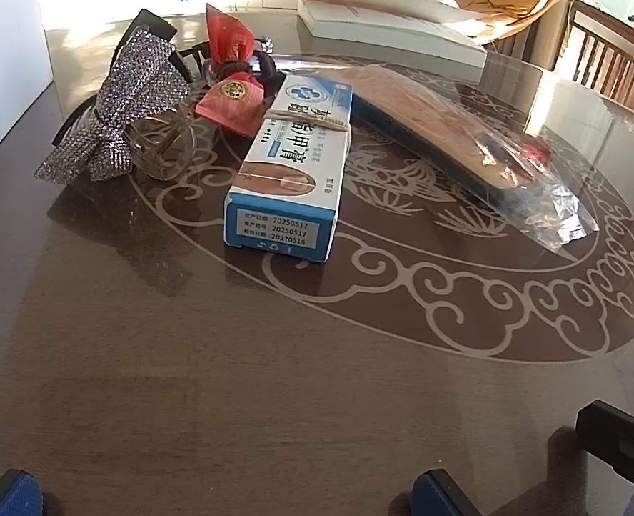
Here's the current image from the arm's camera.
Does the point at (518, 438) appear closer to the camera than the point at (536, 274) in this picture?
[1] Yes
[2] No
[1]
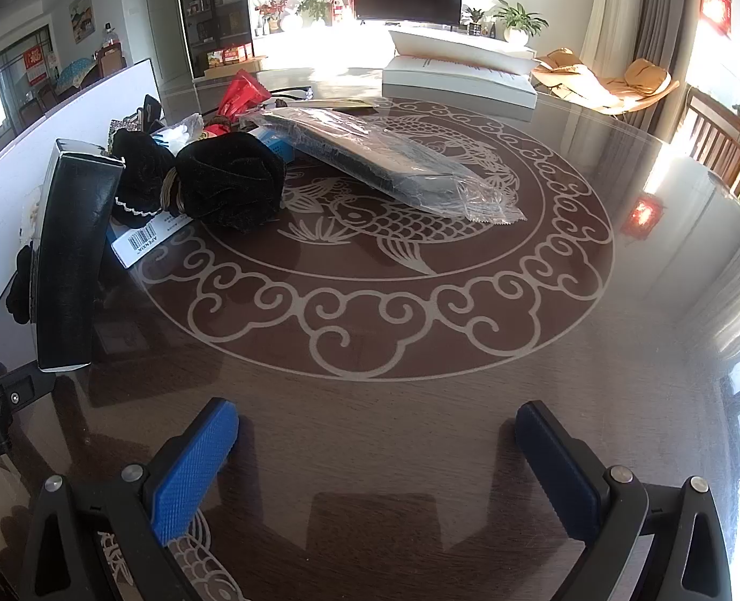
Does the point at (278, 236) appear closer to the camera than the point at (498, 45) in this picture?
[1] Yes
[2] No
[1]
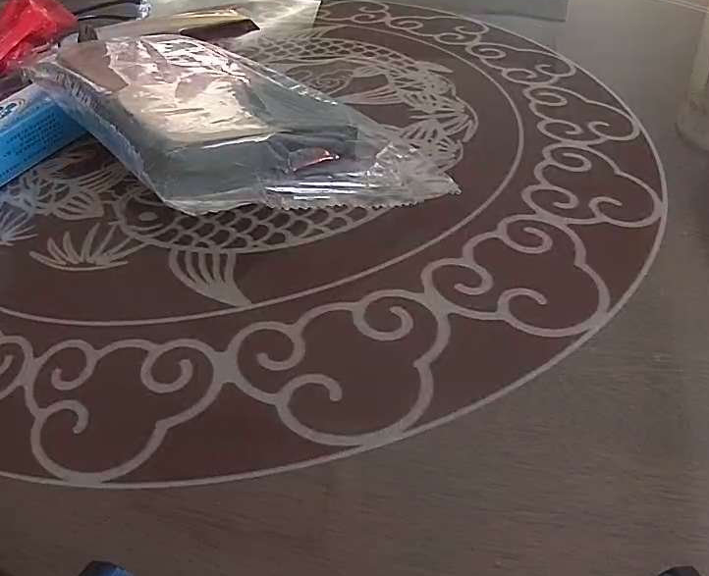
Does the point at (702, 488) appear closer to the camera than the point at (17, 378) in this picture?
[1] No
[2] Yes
[2]
